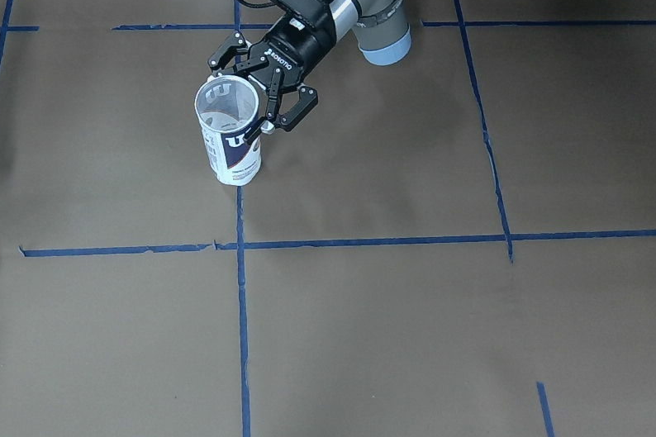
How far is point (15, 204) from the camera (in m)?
0.843
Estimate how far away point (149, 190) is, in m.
0.865
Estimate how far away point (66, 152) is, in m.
0.883
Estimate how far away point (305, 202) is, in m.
0.868
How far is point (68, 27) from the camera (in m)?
0.977
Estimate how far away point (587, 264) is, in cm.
84.6
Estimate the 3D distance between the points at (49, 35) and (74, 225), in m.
0.349
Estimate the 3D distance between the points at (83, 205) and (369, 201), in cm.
43.1
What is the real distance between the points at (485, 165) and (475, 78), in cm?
16.4
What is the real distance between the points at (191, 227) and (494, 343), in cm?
45.9
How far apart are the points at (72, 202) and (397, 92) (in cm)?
55.1
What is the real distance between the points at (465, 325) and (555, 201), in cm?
25.2
